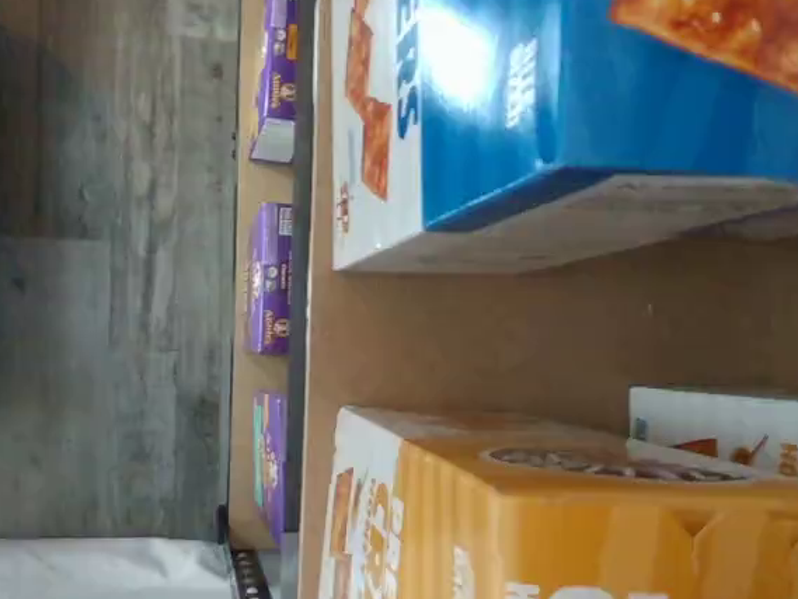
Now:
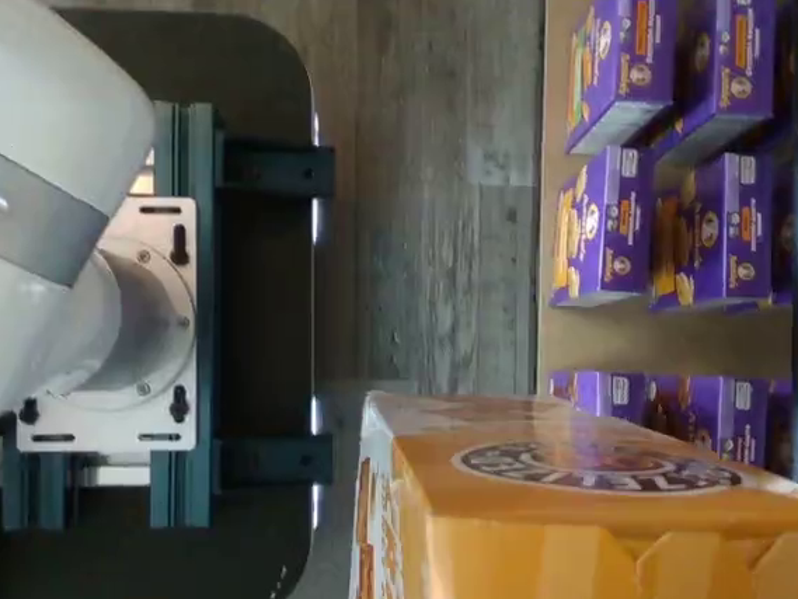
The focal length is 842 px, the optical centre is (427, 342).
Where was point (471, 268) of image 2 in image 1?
[172, 124]
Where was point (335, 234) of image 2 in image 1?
[16, 74]
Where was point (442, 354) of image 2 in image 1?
[139, 214]
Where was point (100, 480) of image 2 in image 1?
out of view
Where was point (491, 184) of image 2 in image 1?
[194, 36]
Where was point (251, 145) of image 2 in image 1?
out of view
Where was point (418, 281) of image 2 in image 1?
[111, 134]
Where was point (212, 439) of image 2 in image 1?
out of view
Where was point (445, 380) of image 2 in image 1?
[142, 242]
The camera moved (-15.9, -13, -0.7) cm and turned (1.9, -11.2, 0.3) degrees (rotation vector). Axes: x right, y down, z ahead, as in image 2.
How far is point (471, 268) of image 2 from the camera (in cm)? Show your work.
In image 1: (172, 124)
Lens distortion: small
Corrected for the turn = (172, 124) rotated by (-1.9, 11.2, -0.3) degrees = (344, 162)
Disparity in x = 344 − 471 = -127 px
Pixels from centre = 344 − 427 = -83 px
Depth = (focal length × move right − pixels from centre × move ahead) / disparity = (842 × (-15.9) − (-83) × (-0.7)) / (-127) = (-13387.8 − 58.1) / (-127) = -13445.9 / (-127) = 105.9 cm
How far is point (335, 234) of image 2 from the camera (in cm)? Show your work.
In image 1: (16, 74)
Lens distortion: small
Corrected for the turn = (16, 74) rotated by (-1.9, 11.2, -0.3) degrees = (206, 124)
Disparity in x = 206 − 335 = -129 px
Pixels from centre = 206 − 427 = -221 px
Depth = (focal length × move right − pixels from centre × move ahead) / disparity = (842 × (-15.9) − (-221) × (-0.7)) / (-129) = (-13387.8 − 154.7) / (-129) = -13542.5 / (-129) = 105.0 cm
